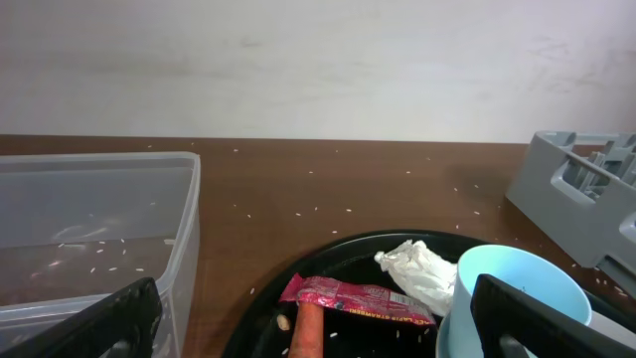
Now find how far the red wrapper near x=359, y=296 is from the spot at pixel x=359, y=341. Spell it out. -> Four centimetres.
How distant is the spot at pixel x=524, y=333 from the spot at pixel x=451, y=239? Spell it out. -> Thirty-one centimetres.
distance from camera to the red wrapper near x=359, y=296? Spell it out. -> Twenty-seven centimetres.
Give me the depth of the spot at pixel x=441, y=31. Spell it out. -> Fifty-six centimetres.
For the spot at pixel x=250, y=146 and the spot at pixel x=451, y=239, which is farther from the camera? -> The spot at pixel x=250, y=146.
